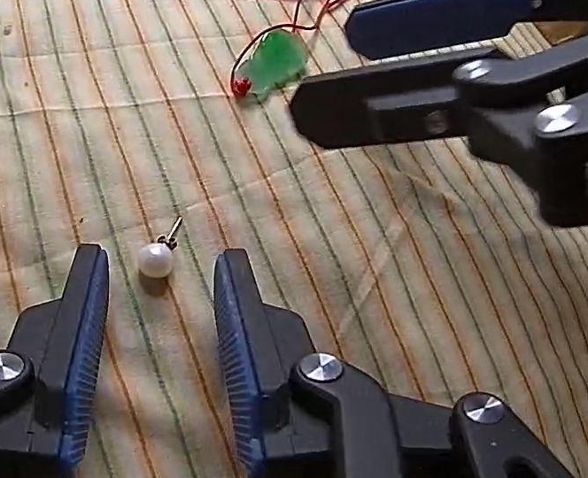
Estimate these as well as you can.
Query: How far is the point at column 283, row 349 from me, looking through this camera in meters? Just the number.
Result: 0.094
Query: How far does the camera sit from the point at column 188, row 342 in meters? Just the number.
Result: 0.132
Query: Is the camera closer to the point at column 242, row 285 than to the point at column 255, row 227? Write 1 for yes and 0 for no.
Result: 1
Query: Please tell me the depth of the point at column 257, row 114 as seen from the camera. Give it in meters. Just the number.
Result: 0.166
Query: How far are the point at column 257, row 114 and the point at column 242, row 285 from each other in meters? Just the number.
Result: 0.073
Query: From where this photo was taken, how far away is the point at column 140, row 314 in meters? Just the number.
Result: 0.130
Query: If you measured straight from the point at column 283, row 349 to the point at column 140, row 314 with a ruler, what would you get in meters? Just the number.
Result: 0.051
